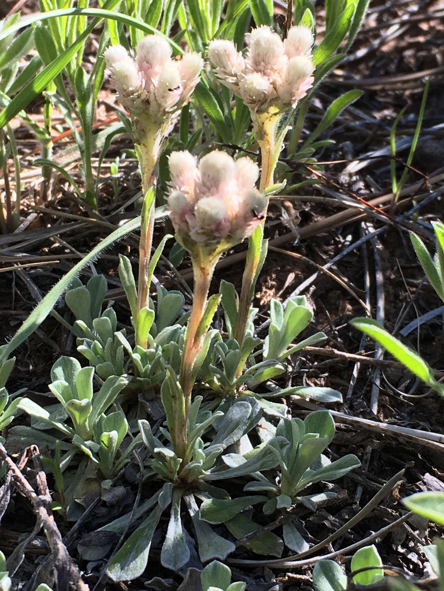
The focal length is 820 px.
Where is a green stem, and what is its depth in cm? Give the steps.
Location: (266, 181)
Edge pixels: (240, 344), (272, 113)
Apparent span = sqrt((272 - 240)^2 + (344 - 113)^2) = 233 px
Real span ≈ 4.4 cm
Distance from the camera = focal length * real span / apparent span = 820 * 4.4 / 233 = 15.5 cm
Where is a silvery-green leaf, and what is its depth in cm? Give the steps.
Location: (175, 538)
Edge pixels: (173, 570), (176, 488)
Apparent span = sqrt((176 - 173)^2 + (570 - 488)^2) = 82 px
Real span ≈ 1.4 cm
Distance from the camera = focal length * real span / apparent span = 820 * 1.4 / 82 = 14.0 cm
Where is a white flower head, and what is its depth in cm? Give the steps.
Location: (266, 67)
Edge pixels: (214, 69), (314, 66)
Apparent span = sqrt((314 - 214)^2 + (69 - 66)^2) = 100 px
Real span ≈ 1.7 cm
Distance from the camera = focal length * real span / apparent span = 820 * 1.7 / 100 = 13.9 cm
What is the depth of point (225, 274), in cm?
20.2
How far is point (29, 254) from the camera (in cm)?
19.4
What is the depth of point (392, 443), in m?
0.165
